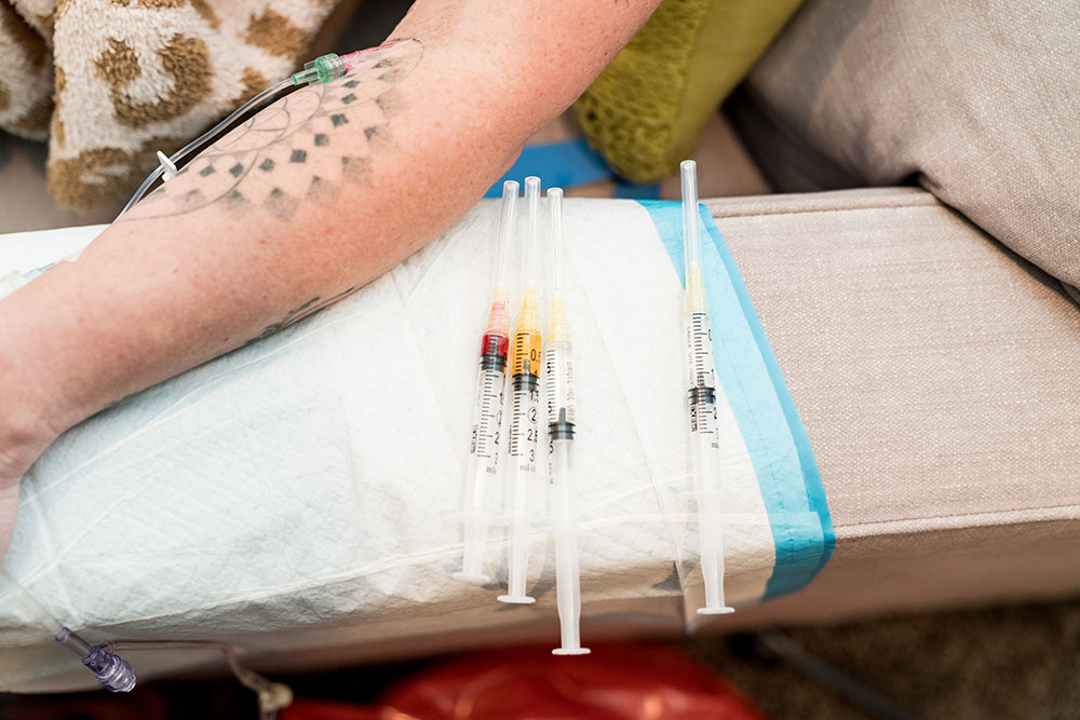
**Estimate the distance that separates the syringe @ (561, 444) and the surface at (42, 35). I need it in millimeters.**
247 mm

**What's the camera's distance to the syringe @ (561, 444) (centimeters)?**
29 cm

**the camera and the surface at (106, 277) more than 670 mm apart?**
No

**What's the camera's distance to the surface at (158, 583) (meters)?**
0.28 m

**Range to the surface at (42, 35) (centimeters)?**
33 cm

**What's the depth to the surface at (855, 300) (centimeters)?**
32 cm

